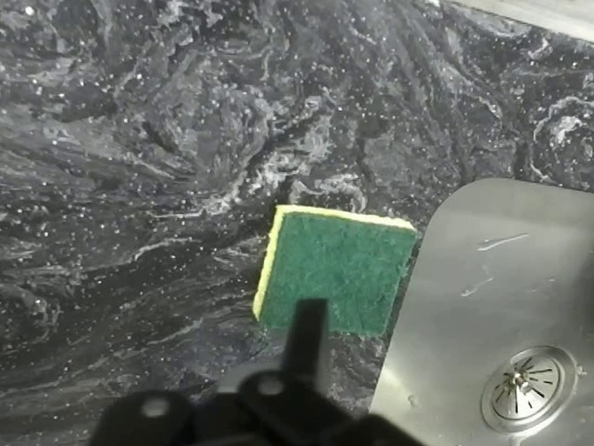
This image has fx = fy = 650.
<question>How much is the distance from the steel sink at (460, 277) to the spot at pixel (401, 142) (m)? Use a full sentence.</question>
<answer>The steel sink at (460, 277) and the spot at pixel (401, 142) are 0.272 m apart.</answer>
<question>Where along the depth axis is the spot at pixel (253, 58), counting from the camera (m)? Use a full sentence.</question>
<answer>From the lens, the spot at pixel (253, 58) is about 0.324 m away.</answer>
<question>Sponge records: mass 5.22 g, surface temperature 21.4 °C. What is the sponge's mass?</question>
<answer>The sponge's mass is 5.22 g.</answer>
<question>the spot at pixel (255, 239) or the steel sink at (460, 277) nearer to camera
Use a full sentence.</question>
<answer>Between the spot at pixel (255, 239) and the steel sink at (460, 277), the lens is nearest to the spot at pixel (255, 239).</answer>
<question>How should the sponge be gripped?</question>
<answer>Gently, by its opposite edges</answer>
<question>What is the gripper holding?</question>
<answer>Nothing, as far as can be seen</answer>
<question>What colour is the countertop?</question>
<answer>The countertop is dark grey and black with whitish swirls and specks.</answer>
